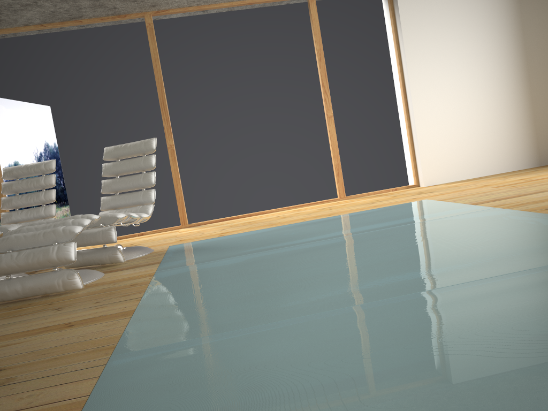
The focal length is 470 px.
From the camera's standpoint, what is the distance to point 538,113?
5.82 metres

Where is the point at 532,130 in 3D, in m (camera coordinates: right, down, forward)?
(3.17, -0.74, 5.82)

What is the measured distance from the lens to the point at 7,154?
5.15m

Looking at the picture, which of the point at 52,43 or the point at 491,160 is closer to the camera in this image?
the point at 52,43

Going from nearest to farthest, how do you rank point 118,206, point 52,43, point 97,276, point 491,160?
point 97,276 → point 118,206 → point 52,43 → point 491,160

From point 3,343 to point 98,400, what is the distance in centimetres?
98

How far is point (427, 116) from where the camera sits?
221 inches

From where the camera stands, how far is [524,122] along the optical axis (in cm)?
580

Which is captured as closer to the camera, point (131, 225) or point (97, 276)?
point (97, 276)

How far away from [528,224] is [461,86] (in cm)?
341

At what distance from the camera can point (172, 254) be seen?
3678 mm

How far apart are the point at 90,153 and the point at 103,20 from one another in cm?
147

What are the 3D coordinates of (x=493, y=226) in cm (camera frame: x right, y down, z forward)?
(129, 20, 279)

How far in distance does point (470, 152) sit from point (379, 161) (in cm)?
110

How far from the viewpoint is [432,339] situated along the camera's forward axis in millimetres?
1372

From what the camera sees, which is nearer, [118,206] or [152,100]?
[118,206]

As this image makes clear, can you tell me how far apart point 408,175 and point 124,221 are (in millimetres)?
3500

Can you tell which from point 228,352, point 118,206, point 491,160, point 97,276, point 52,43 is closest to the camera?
point 228,352

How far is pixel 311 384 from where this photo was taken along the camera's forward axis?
1.22m

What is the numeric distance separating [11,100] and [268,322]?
465cm

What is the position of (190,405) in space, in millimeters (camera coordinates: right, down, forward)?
(-213, 547, 1208)

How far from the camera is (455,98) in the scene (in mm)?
5666

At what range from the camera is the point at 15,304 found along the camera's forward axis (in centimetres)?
279
